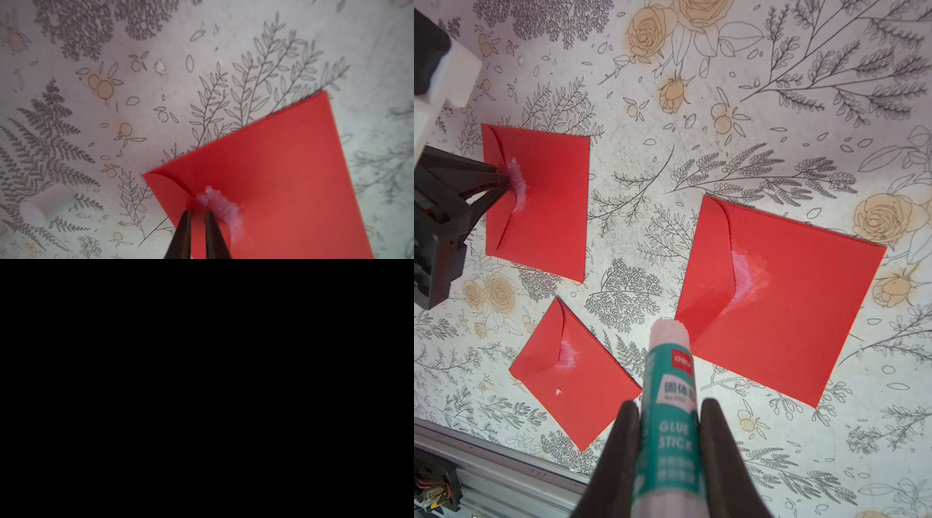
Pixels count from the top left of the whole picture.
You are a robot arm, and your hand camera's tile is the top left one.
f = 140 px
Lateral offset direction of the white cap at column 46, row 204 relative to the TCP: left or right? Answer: left
